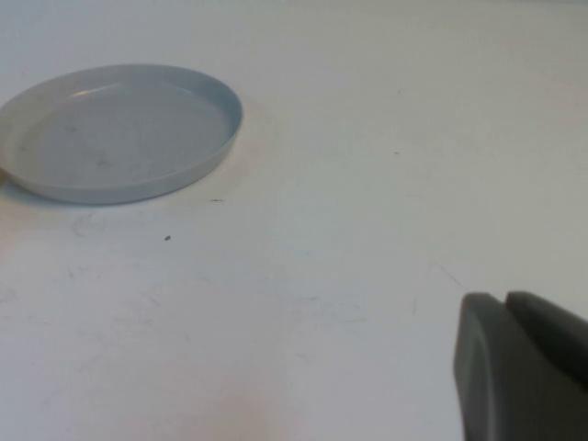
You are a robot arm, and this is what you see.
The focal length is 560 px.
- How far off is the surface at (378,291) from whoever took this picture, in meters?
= 0.319
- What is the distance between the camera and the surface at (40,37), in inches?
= 23.6
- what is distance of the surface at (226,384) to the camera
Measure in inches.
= 10.8
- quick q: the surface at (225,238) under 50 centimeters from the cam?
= yep
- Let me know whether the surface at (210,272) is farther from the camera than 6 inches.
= yep
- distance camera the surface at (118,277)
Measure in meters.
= 0.329
